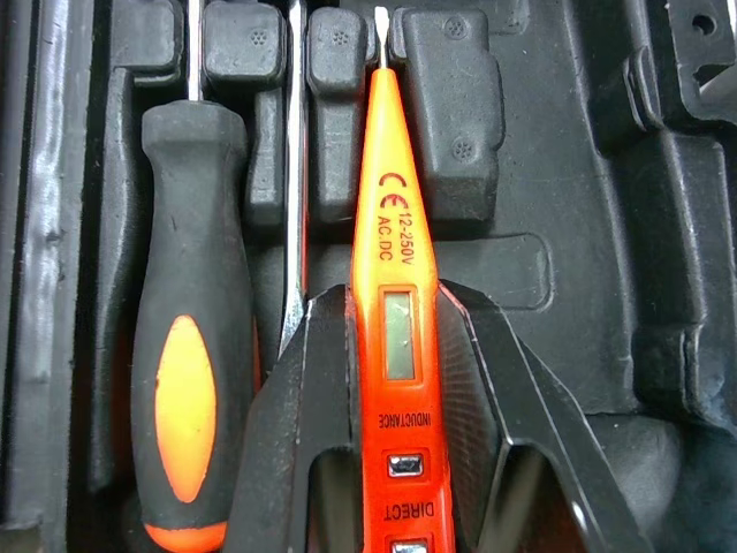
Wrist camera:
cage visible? no
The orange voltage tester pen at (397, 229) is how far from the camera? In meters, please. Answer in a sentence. In camera coordinates, the orange voltage tester pen at (397, 229) has a depth of 0.096m.
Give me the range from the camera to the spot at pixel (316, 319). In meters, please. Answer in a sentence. The estimated depth of the spot at pixel (316, 319) from the camera is 0.082m.
